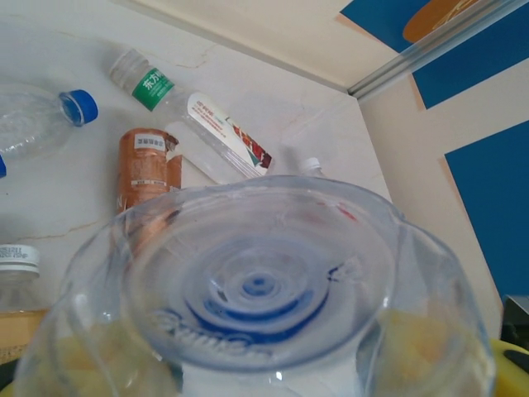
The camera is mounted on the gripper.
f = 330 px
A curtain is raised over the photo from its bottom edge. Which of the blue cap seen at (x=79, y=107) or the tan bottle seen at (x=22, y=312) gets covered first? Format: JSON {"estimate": "the tan bottle"}
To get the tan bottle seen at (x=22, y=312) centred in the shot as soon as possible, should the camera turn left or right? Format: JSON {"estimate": "left"}
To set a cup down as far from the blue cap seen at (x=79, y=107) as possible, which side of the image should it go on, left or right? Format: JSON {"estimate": "right"}
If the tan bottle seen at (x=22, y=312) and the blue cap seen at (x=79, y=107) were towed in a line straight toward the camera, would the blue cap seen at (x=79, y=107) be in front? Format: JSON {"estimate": "no"}
